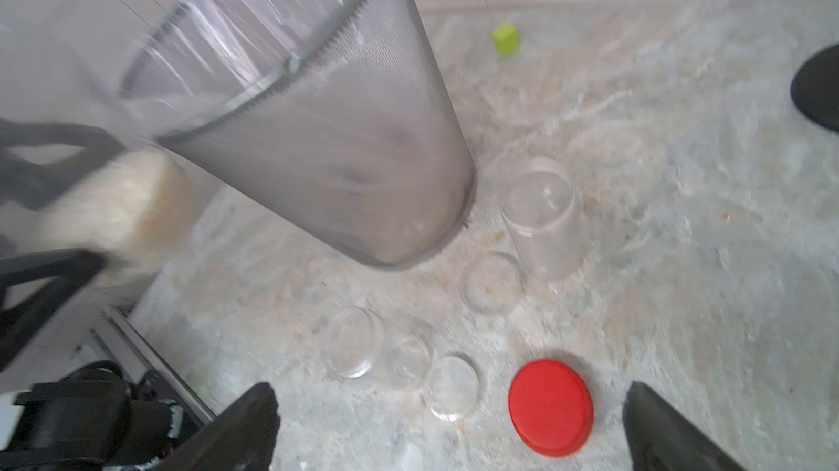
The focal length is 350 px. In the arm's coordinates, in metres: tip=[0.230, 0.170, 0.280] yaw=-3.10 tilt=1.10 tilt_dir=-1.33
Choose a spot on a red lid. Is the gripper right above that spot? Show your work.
Red lid: pixel (549, 395)
Spot straight below the gripper: (556, 438)
Offset right in the image ≈ -0.001 m
Offset up in the image ≈ 0.029 m
Image right, in the arm's axes = (cos(yaw), sin(yaw)) = (cos(-3.10), sin(-3.10)) = (-0.999, -0.042)
Image up, in the arm's axes = (-sin(yaw), cos(yaw)) = (0.042, -0.999)
Move = offset right × image right + offset up × image up = -0.001 × (-0.999, -0.042) + 0.029 × (0.042, -0.999) = (0.002, -0.029) m
Target = tip + move = (0.230, 0.170) + (0.002, -0.029) = (0.232, 0.141) m
Distance to move = √(0.002² + (-0.029)²) = 0.029 m
Lined up (within 0.02 m)? 0.029 ≥ 0.02, so no
